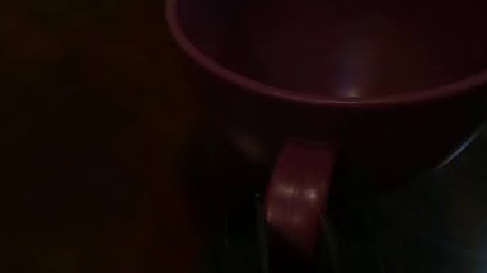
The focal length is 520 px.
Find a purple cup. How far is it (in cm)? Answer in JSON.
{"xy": [354, 45], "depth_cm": 19.5}
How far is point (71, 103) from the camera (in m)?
0.23
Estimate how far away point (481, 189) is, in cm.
20.1
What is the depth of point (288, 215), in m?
0.10
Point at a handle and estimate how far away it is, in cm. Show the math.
Position in the image: (296, 192)
Opposite edges: (268, 189), (324, 203)
Apparent span = sqrt((324 - 268)^2 + (203 - 189)^2) = 58 px
True span: about 1.2 cm
Distance = focal length * true span / apparent span = 520 * 1.2 / 58 = 10.8 cm
